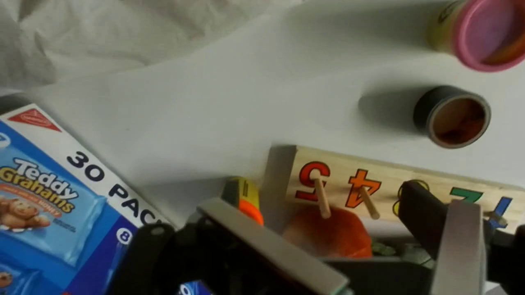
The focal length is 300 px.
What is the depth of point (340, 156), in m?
0.26
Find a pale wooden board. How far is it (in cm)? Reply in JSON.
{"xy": [387, 180], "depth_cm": 26.3}
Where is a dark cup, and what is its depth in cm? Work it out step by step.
Location: (453, 118)
Opposite edges: (440, 146), (461, 88)
Size in pixels = √((461 − 440)² + (146 − 88)²) = 62 px
True size ≈ 4.5 cm
Distance from the camera = focal length × true size / size in pixels = 300 × 4.5 / 62 = 21.8 cm
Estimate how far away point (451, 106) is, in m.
0.23
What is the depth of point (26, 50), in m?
0.16
